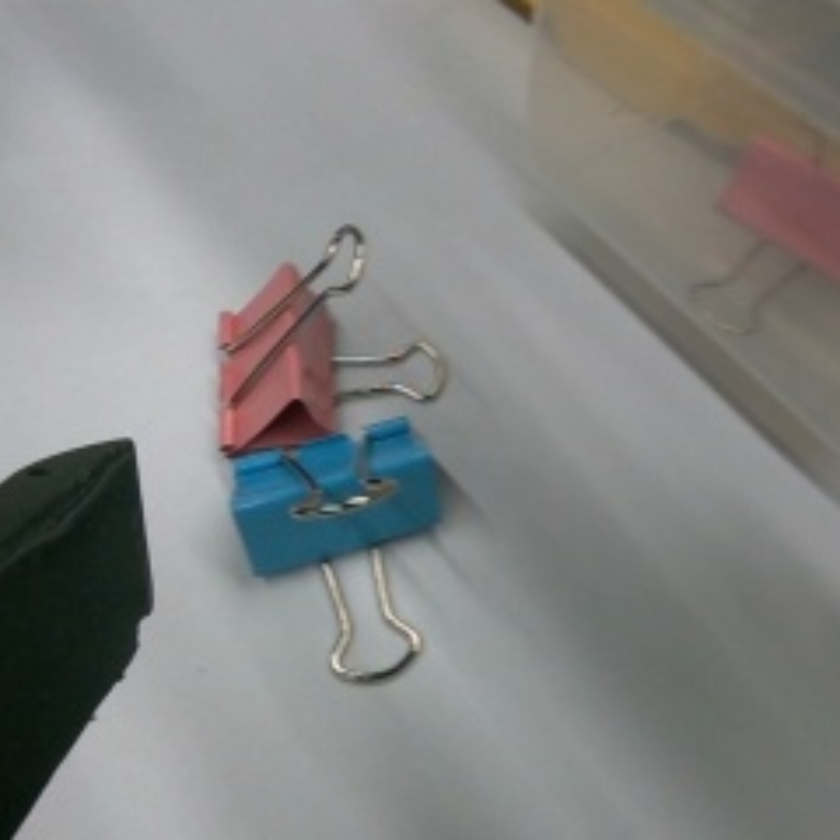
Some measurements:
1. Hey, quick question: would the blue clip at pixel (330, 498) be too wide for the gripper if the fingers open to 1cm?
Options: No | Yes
Yes
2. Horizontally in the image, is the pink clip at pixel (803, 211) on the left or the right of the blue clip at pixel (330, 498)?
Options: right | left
right
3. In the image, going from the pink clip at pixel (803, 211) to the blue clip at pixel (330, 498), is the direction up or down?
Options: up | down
down
